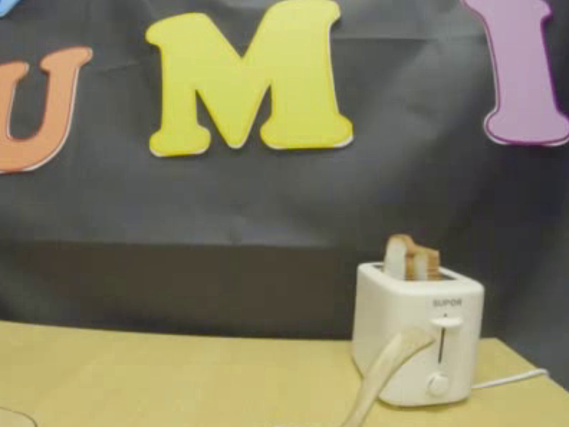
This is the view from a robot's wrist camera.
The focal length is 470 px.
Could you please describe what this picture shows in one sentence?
A white toaster with bread sticking out of the top sits on a light wooden table, in front of a dark backdrop with large colourful letters on it.
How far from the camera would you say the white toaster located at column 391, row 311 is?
Approximately 52.6 cm.
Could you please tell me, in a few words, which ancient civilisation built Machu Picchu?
The Inca civilisation
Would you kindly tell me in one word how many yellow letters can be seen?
One
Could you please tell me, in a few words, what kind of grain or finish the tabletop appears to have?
Light wood finish
